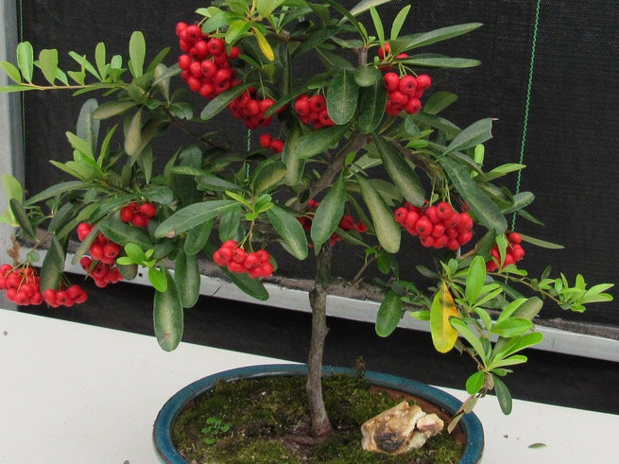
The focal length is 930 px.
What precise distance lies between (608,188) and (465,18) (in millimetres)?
289

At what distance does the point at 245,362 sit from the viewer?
4.15 feet

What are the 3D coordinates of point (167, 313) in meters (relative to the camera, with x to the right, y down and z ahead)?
(-0.12, 0.07, 0.80)

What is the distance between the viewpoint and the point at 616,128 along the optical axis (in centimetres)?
115

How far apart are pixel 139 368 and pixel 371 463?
486 millimetres

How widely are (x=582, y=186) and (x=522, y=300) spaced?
1.44 feet

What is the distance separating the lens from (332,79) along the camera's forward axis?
742 mm

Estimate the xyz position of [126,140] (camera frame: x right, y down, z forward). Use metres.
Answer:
(-0.17, -0.08, 0.86)

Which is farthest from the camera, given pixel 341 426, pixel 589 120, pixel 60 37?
pixel 60 37

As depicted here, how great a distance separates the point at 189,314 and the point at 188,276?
0.68 m

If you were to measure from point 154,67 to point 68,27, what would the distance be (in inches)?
23.8

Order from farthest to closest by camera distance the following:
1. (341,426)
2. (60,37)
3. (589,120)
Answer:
1. (60,37)
2. (589,120)
3. (341,426)

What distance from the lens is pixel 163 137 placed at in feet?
4.51

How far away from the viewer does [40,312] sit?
5.30ft

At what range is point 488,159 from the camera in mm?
1208

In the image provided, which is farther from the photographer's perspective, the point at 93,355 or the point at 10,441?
the point at 93,355

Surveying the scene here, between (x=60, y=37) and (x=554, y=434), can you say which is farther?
(x=60, y=37)

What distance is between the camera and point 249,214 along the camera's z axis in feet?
2.56

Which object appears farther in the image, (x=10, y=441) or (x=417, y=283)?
(x=417, y=283)

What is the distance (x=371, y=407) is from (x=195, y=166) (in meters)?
0.32

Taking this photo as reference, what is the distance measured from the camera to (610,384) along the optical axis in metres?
1.26

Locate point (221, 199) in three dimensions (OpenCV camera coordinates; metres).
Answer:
(-0.07, -0.03, 0.79)

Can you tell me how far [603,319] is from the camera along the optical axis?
4.02ft
